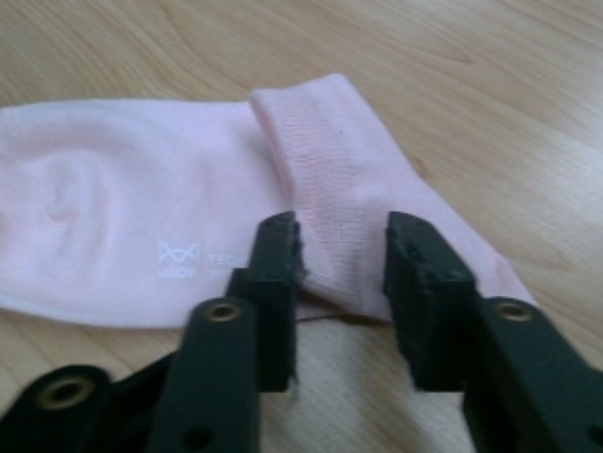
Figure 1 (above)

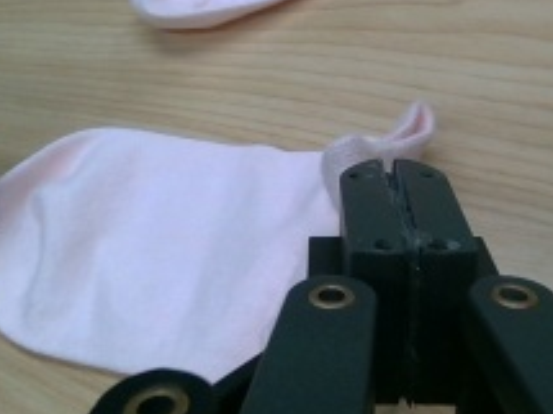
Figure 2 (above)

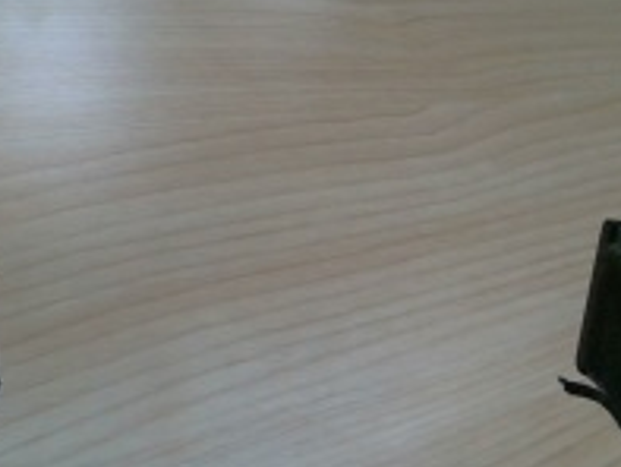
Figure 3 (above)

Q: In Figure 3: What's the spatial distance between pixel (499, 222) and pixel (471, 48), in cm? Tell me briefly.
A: Around 10.0 centimetres, point to point.
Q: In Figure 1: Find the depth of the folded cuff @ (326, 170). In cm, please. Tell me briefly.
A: Roughly 9.7 centimetres.
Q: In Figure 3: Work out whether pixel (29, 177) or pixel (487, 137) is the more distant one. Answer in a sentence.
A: The more distant is pixel (487, 137).
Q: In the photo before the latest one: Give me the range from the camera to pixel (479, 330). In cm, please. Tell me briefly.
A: Close to 6.8 centimetres.
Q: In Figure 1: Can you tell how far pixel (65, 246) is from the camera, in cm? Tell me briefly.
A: About 9.5 centimetres from the camera.
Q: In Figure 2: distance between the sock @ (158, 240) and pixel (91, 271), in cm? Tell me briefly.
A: Straight line: 2.5 centimetres.
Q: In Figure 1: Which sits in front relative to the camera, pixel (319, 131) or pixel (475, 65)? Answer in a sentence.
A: Pixel (319, 131) sits closer.
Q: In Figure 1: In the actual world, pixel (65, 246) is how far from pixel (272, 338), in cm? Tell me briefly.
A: About 5.6 centimetres, straight-line.
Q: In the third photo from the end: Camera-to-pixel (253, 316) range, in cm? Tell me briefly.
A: About 6.7 centimetres from the camera.
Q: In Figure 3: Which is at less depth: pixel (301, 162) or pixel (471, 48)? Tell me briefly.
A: Should be pixel (301, 162).
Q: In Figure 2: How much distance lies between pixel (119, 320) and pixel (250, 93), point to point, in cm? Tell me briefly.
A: Somewhere around 9.4 centimetres.
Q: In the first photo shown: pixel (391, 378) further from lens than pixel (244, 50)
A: no
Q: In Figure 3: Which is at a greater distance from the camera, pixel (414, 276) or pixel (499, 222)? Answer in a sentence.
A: Pixel (499, 222) sits farther back.
